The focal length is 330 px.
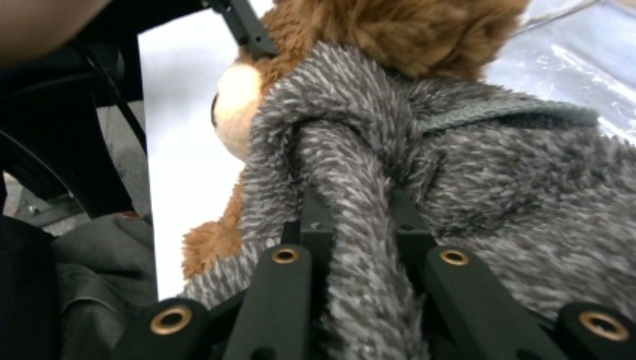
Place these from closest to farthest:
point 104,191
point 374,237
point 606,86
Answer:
point 374,237 → point 606,86 → point 104,191

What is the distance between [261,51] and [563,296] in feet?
0.532

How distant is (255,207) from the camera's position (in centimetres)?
9.8

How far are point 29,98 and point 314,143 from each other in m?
0.409

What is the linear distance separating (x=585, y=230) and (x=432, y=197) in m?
0.039

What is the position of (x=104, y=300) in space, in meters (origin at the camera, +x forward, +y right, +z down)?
(0.277, -0.183, 0.104)

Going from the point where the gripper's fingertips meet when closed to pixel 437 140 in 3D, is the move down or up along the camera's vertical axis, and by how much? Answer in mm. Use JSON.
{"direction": "up", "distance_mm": 19}

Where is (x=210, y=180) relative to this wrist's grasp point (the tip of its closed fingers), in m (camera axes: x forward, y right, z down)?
(0.159, -0.098, -0.006)

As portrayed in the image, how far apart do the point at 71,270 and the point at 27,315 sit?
0.250ft

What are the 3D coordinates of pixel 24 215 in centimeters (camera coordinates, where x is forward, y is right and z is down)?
(122.3, -110.6, 13.4)

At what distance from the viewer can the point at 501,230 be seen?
3.71 inches

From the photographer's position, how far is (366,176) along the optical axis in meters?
0.084

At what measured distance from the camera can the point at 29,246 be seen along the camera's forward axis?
258 millimetres

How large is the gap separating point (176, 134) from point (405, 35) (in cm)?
27.0

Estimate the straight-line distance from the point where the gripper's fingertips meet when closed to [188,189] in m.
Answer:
0.195

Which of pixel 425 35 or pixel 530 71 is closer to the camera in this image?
pixel 425 35

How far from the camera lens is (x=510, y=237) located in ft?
0.296

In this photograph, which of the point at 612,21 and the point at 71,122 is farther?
the point at 71,122

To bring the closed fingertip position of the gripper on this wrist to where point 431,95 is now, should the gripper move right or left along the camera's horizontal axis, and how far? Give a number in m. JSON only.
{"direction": "right", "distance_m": 0.030}

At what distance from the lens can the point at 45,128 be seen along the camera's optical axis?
391 millimetres

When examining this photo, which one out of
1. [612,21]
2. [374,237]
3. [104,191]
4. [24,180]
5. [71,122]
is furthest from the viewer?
[24,180]

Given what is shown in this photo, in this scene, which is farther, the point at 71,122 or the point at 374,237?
the point at 71,122

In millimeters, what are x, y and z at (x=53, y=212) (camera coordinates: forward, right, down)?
(1213, -992, 122)

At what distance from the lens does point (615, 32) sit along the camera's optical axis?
312 mm

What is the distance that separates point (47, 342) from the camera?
231 mm

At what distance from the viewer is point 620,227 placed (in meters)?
0.084
